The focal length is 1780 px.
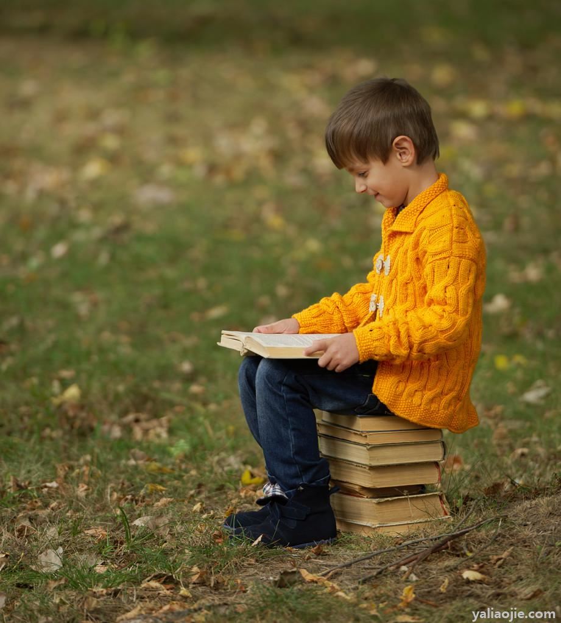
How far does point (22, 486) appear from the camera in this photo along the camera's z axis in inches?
289

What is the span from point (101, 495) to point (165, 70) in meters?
12.5

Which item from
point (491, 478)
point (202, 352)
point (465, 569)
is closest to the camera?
point (465, 569)

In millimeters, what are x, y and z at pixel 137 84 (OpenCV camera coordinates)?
(-1495, -2376, 18625)

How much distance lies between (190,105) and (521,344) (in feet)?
25.7

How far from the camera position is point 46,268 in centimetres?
1341

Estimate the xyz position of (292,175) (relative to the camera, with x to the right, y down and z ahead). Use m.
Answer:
(0.10, -1.19, 15.61)

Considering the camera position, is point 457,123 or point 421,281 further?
point 457,123

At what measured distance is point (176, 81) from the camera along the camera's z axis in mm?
18812

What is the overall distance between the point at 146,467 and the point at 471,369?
7.42ft

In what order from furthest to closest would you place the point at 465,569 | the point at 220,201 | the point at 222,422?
the point at 220,201, the point at 222,422, the point at 465,569

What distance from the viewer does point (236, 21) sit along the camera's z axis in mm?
22141

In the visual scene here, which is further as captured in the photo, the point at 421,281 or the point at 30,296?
the point at 30,296

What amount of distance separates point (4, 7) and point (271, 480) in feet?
59.2

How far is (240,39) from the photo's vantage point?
21.1m

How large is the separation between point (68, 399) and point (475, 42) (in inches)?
477

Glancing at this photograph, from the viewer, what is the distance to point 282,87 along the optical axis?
1822 cm

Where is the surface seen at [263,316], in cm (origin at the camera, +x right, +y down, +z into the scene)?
(-11, 3, 1177)

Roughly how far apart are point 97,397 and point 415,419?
381 centimetres

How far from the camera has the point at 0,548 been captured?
611cm

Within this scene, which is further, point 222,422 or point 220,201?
point 220,201

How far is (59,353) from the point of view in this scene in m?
10.6

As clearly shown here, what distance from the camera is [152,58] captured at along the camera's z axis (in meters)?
19.9
